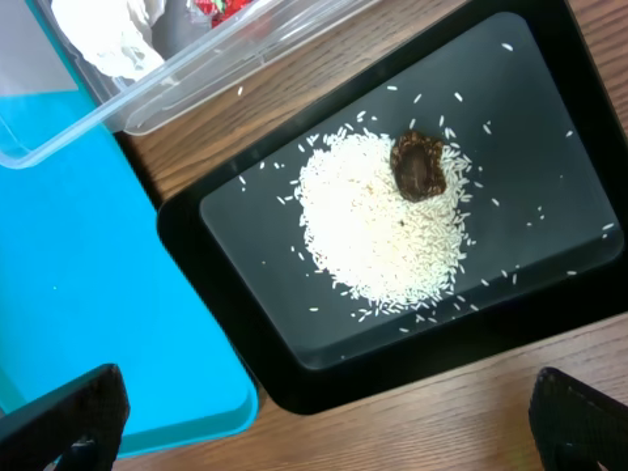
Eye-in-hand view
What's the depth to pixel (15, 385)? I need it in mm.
It's 461 millimeters away.
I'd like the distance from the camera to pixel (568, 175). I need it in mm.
That's 247 millimeters.
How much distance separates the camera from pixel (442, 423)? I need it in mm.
Roughly 337 millimeters.
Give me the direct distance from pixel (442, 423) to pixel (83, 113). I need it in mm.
About 352 millimeters.
